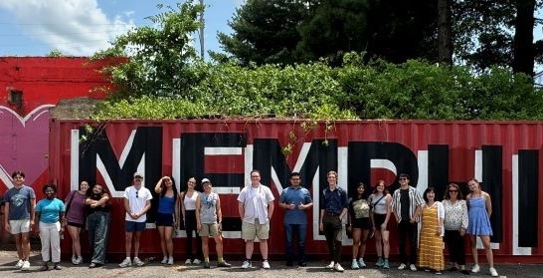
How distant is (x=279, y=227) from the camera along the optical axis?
9.47 metres

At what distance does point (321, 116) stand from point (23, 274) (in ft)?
19.5

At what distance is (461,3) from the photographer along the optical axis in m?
18.3

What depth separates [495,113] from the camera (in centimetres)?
1172

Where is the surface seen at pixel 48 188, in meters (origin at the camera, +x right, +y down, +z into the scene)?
(-3.88, 0.86, 8.80)

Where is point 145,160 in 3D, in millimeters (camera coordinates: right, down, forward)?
(-2354, 409, 9545)

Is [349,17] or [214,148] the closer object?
[214,148]

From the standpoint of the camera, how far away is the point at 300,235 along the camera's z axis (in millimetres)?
9009

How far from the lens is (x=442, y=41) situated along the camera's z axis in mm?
16041

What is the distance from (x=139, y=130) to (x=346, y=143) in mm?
3893

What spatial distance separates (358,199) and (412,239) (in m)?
1.14

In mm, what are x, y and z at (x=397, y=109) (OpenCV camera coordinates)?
(2814, -668, 11651)

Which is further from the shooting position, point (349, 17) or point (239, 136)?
point (349, 17)

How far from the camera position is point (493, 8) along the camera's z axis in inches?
705

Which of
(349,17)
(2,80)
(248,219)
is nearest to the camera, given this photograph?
(248,219)

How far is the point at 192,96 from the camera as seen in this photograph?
1249cm

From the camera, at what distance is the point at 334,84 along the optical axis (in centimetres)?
1241

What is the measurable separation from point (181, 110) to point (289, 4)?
14300 millimetres

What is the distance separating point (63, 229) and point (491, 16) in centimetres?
1602

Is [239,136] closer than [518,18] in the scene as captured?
Yes

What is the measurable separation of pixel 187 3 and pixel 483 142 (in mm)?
8145

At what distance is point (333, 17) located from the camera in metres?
17.0

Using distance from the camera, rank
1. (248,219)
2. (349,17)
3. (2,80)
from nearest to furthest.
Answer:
(248,219), (2,80), (349,17)
